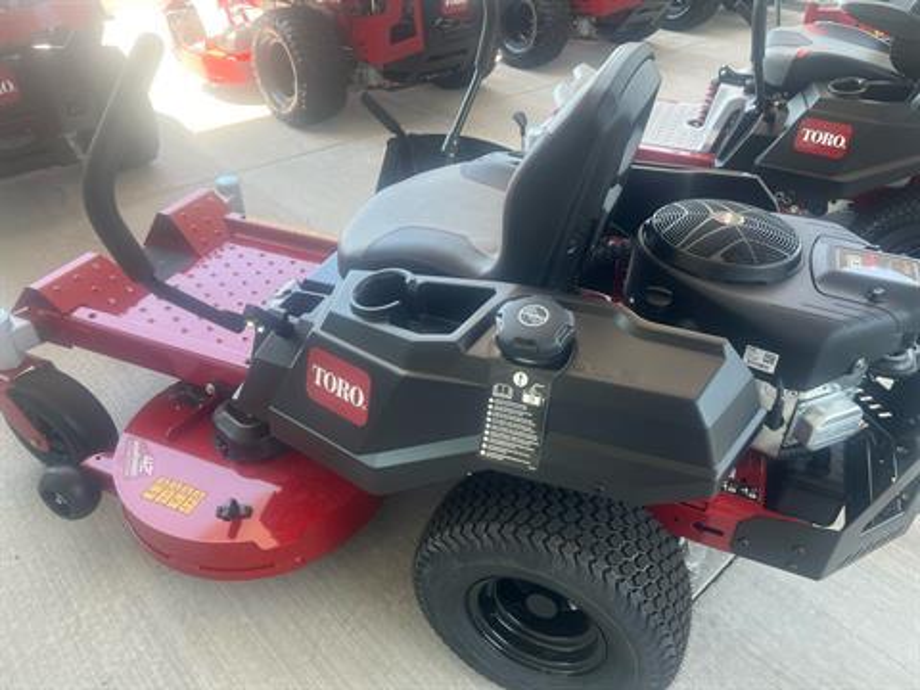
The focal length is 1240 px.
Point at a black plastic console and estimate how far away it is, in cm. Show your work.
Location: (493, 409)
Opposite edges: (252, 367), (761, 416)
Apparent span = √((761 - 252)² + (416 - 367)²) = 511 px
Physical span ≈ 72.6 cm
Depth = focal length · physical span / apparent span = 1240 · 72.6 / 511 = 176.2 cm
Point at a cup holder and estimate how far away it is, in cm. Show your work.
Location: (384, 294)
Opposite edges: (351, 309), (414, 280)
Apparent span = √((414 - 351)² + (309 - 280)²) = 69 px
Physical span ≈ 10.5 cm
Depth = focal length · physical span / apparent span = 1240 · 10.5 / 69 = 188.7 cm
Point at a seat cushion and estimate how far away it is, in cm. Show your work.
Location: (434, 221)
Opposite edges: (340, 257), (505, 194)
Apparent span = √((505 - 340)² + (257 - 194)²) = 177 px
Physical span ≈ 30.4 cm
Depth = focal length · physical span / apparent span = 1240 · 30.4 / 177 = 213.0 cm
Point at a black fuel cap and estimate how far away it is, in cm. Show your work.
Location: (535, 332)
Opposite edges: (495, 321), (574, 342)
Apparent span = √((574 - 495)² + (342 - 321)²) = 82 px
Physical span ≈ 11.2 cm
Depth = focal length · physical span / apparent span = 1240 · 11.2 / 82 = 169.4 cm
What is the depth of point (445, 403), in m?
1.765
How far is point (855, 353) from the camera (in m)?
1.817
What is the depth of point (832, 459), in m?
1.940
